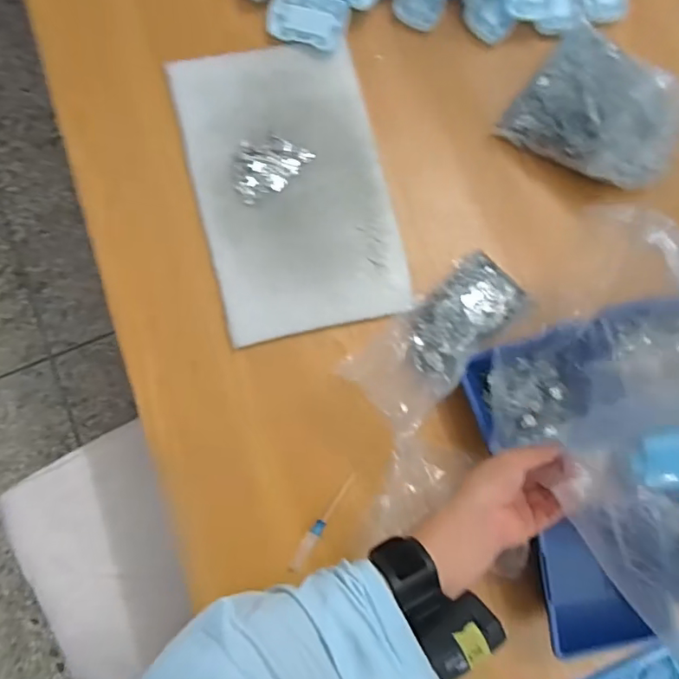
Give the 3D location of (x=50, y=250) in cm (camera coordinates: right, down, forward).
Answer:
(-71.3, -21.9, 127.9)

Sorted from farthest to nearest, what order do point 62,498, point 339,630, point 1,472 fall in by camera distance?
point 1,472, point 62,498, point 339,630

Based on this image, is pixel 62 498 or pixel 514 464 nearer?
pixel 514 464

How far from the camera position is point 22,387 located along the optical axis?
120.0 cm

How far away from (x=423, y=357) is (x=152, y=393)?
27.9cm

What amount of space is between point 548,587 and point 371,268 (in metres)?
0.356

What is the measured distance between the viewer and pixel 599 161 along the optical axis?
566 mm

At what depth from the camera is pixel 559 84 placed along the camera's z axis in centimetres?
55.4

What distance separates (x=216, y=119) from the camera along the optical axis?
0.577 m

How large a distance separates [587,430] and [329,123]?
43.3 centimetres

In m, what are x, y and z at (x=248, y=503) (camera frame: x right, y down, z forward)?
(-0.091, 0.164, 0.519)

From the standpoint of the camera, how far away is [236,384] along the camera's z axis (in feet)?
1.780

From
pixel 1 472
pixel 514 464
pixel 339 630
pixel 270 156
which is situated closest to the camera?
pixel 339 630

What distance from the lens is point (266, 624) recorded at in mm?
312

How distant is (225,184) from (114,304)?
0.174 meters

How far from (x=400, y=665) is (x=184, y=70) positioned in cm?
60.4

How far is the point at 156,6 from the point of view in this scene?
0.611m

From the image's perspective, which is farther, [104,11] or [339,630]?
[104,11]

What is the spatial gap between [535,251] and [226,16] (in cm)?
45.7

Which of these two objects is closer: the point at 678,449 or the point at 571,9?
the point at 678,449

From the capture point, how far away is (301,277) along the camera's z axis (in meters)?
0.560

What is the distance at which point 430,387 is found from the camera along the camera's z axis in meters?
0.492

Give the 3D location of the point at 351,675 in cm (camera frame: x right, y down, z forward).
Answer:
(0.7, 19.6, 30.1)
